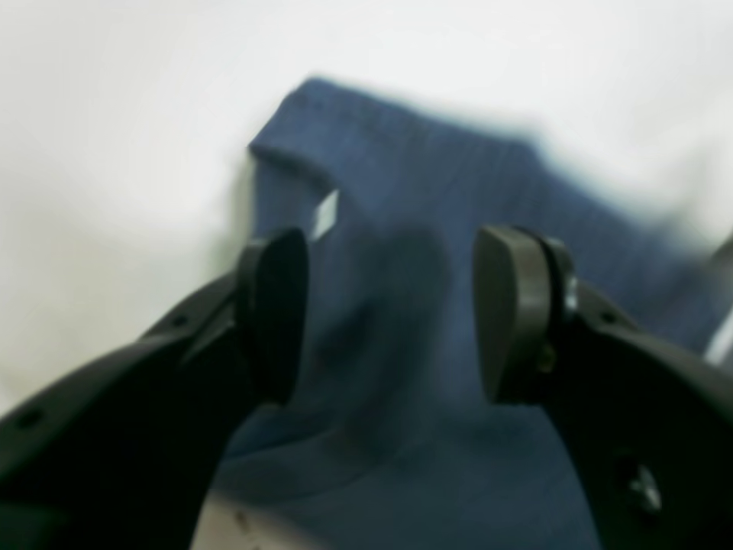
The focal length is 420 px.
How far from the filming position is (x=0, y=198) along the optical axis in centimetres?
24.6

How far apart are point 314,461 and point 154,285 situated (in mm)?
124

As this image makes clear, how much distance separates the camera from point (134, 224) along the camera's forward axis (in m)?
0.233

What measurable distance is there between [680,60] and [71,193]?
329 mm

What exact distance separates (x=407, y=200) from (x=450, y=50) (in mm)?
83

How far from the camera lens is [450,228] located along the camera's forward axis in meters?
0.208

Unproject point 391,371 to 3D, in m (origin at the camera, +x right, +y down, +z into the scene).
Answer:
(0.013, 0.048, 0.204)

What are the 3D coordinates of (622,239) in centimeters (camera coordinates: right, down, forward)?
(12.5, -1.7, 19.1)

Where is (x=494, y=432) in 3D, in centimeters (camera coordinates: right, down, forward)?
(6.1, 7.5, 19.1)

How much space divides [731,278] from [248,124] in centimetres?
25.5

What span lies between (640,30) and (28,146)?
333 mm

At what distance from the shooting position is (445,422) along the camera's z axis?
19.6 centimetres

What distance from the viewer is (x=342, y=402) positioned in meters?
0.207

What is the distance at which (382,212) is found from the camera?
211mm

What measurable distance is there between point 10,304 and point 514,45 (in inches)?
11.98

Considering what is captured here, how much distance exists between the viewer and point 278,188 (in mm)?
219

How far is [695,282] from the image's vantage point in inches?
7.29

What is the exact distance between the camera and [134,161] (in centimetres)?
23.5
